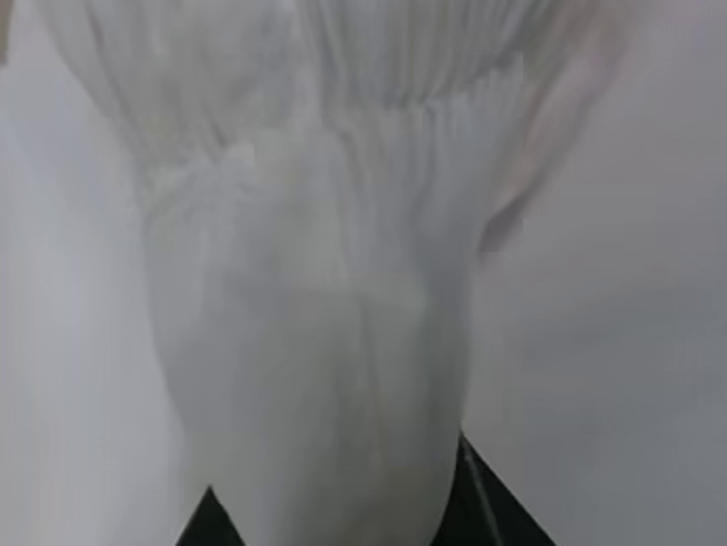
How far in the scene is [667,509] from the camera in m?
0.14

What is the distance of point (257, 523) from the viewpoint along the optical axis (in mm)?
59

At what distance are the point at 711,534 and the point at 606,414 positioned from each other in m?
0.03

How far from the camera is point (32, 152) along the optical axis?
17.8 centimetres

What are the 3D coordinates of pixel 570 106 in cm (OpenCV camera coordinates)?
(3.9, -3.2, 17.0)

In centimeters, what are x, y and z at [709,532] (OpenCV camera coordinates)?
(5.7, 4.3, 14.0)

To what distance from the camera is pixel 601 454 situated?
0.15 meters

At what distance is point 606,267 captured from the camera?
0.532 feet

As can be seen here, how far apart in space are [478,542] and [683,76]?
0.459ft

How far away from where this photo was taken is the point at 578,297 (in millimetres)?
160

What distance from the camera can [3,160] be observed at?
180 mm

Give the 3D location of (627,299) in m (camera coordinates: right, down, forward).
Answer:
(0.048, 0.005, 0.159)

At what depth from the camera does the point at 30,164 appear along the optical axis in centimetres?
17.7

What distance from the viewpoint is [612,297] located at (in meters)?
0.16
